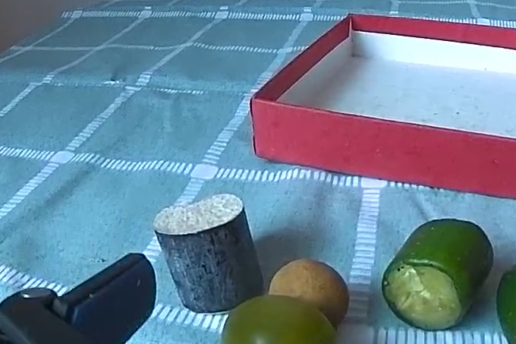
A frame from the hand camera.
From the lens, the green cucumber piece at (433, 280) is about 18 cm away.
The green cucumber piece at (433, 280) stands 3 cm high.
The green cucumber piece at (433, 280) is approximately 3 cm in width.
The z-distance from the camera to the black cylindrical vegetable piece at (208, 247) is 19 cm.
